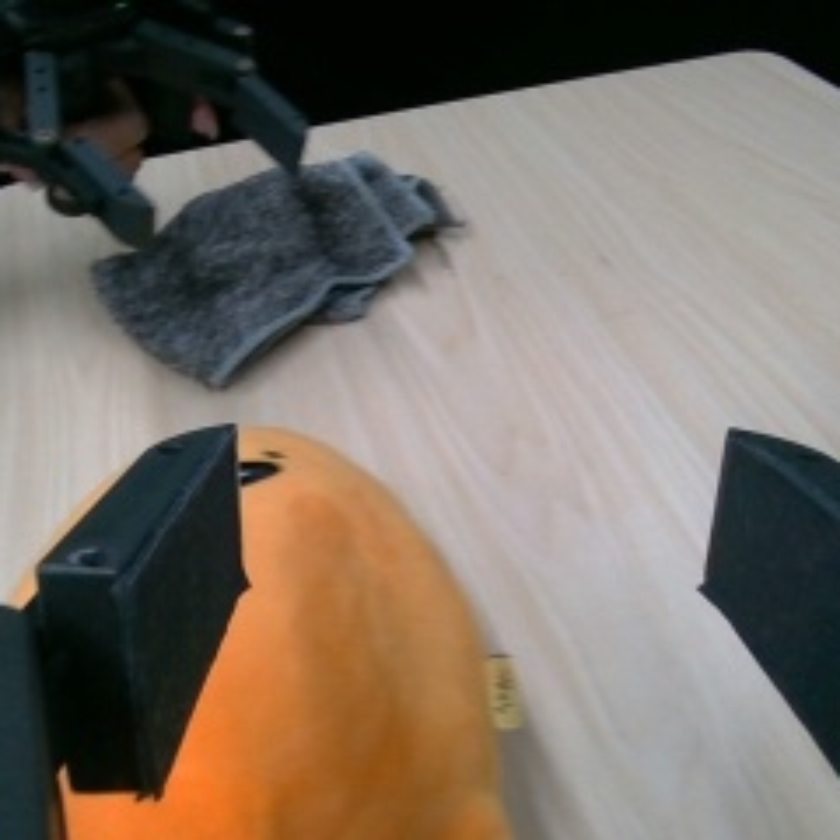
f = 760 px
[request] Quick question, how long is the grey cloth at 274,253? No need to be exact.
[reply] 175 mm
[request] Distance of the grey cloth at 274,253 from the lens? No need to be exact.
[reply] 384 mm
